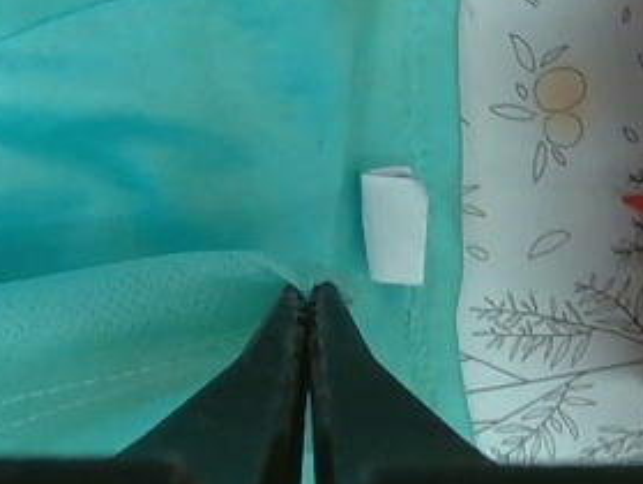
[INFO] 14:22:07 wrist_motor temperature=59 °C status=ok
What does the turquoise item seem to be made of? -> It seems to be made of thin woven or knitted fabric.
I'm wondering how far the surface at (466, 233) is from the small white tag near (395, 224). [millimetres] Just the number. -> 21
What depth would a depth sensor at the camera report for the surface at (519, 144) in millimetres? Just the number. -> 223
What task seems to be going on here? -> The gripper seems to be grasping a piece of cloth, perhaps to fold or move it.
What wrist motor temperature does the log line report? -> The log reports a wrist motor temperature of 59 °C.
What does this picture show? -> A dark two-fingered gripper is pinching a fold of turquoise fabric that has a small white tag on it, next to a white surface printed with plant drawings.
